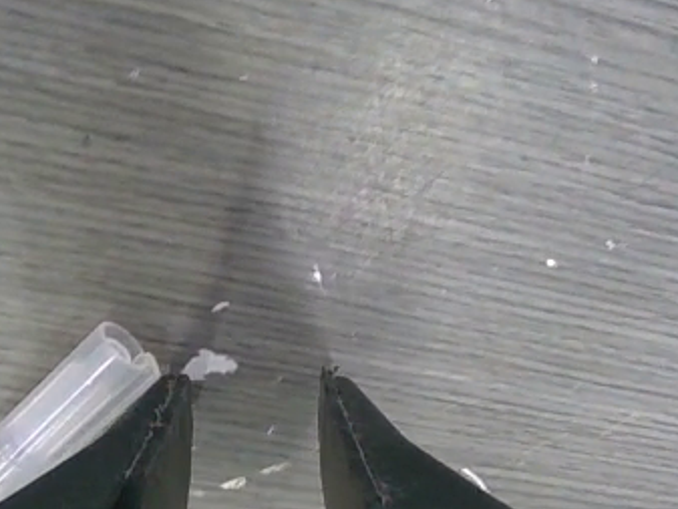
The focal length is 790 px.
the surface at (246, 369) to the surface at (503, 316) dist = 51 millimetres
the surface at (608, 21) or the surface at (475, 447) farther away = the surface at (475, 447)
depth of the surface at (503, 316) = 156 millimetres
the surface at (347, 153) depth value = 137 millimetres
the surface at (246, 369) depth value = 149 millimetres
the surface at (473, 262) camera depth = 150 millimetres
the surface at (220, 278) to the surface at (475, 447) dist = 67 millimetres
